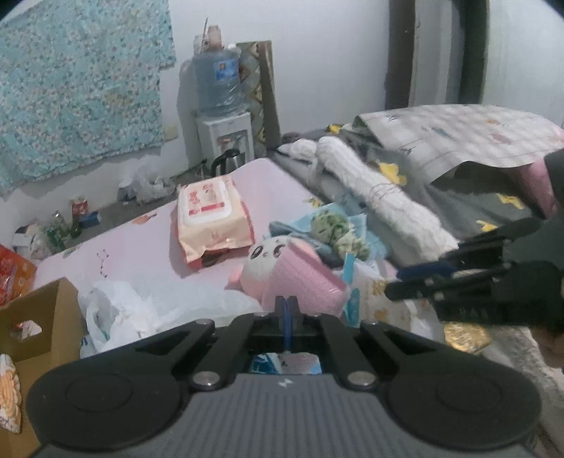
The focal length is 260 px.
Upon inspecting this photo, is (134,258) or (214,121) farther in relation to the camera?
(214,121)

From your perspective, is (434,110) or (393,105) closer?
(434,110)

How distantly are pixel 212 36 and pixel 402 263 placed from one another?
1464 mm

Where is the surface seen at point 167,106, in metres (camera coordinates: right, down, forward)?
(-0.722, -0.821, 1.369)

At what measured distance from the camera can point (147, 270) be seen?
0.387 m

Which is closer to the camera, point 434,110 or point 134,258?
point 134,258

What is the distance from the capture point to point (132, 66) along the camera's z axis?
1.083 metres

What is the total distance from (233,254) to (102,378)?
35.2cm

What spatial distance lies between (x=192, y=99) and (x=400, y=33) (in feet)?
6.252

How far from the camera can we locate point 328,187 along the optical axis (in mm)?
477

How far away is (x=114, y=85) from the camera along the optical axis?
1092 millimetres

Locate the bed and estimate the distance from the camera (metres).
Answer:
(141, 247), 0.432 metres

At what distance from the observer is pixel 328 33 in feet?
5.015

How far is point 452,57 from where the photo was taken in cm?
216.3

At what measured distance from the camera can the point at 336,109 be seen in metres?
1.978

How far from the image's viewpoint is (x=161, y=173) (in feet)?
5.201

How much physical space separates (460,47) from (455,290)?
3.814 metres

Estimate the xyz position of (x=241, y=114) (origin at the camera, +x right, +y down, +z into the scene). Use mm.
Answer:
(-252, -734, 1417)
